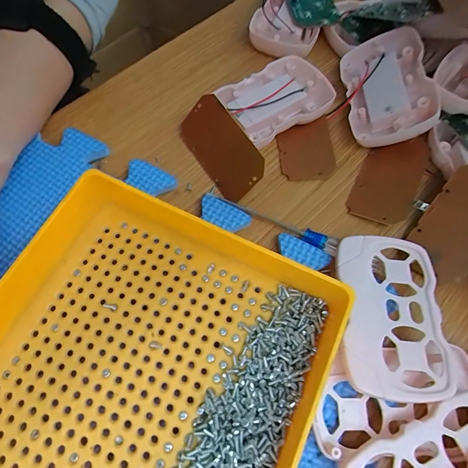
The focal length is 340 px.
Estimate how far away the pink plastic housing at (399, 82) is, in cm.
24.3
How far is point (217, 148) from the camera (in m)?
0.225
